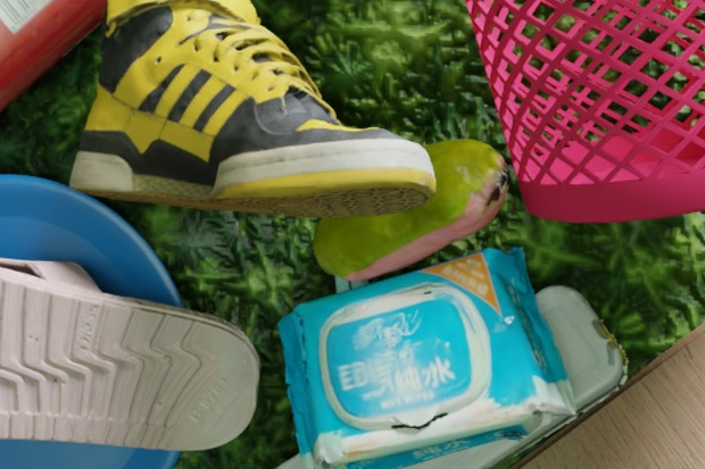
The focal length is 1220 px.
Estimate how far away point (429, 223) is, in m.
0.61
